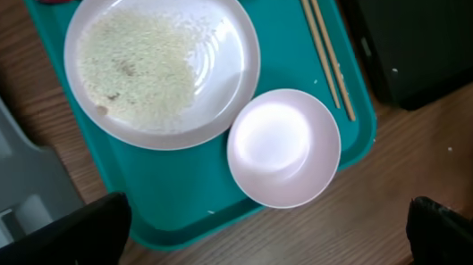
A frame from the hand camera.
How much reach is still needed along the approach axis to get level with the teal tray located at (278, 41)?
0.269 m
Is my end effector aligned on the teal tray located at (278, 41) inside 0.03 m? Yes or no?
yes
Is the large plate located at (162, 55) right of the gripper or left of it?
left
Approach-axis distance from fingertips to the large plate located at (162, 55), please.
0.221 m
